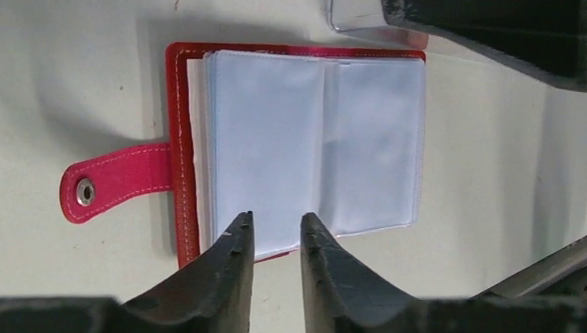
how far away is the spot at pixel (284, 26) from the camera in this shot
about 21.0cm

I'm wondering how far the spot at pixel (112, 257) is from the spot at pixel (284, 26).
about 13.3cm

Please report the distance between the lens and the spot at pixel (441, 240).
about 31.0cm

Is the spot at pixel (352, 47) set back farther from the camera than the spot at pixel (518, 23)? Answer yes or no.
yes

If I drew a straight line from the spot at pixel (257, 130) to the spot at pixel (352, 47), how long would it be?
about 7.8cm

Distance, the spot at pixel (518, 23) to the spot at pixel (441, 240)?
about 21.6cm

